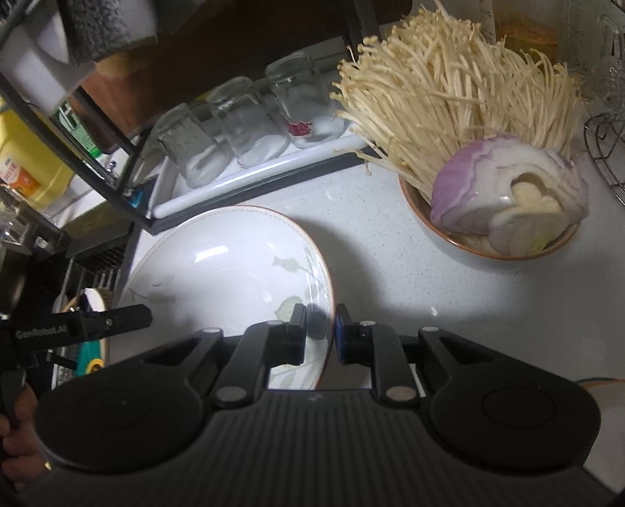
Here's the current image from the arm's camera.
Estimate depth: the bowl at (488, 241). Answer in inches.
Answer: 5in
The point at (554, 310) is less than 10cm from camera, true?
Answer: no
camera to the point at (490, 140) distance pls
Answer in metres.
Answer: 0.11m
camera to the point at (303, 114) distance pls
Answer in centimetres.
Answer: 26cm
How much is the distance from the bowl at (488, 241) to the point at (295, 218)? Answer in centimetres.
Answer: 16cm
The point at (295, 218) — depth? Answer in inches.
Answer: 10in
